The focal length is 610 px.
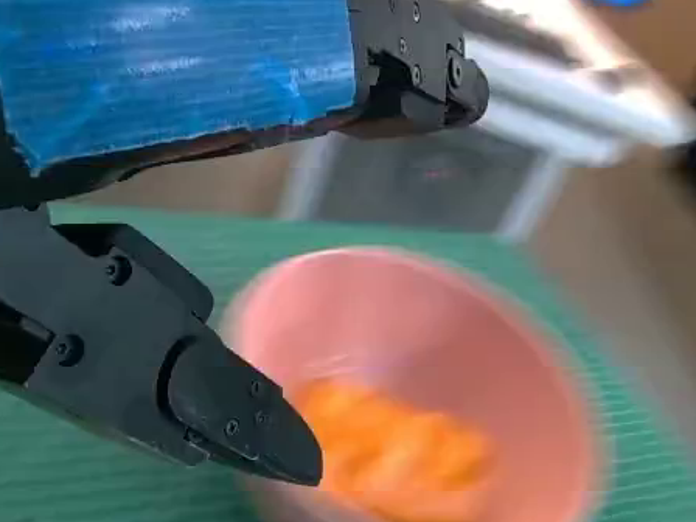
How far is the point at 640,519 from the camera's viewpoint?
0.388m

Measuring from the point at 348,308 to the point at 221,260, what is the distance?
141 millimetres

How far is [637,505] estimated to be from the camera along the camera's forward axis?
0.396 meters

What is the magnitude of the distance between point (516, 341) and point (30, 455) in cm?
25.8

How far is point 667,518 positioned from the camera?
1.298ft

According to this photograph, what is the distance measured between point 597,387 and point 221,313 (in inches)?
11.55

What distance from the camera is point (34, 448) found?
1.001ft

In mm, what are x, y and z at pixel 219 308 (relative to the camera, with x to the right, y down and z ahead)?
(-87, 32, 421)

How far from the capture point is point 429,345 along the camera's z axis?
0.373m

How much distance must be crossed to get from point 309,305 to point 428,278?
0.251ft

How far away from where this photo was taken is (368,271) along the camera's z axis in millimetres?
360

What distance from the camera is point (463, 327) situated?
0.366 meters

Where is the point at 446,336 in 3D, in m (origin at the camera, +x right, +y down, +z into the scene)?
(0.060, 0.045, 0.370)

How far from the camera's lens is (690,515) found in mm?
404

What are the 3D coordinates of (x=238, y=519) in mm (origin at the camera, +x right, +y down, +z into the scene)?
(-54, 128, 312)

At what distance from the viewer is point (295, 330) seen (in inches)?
12.90
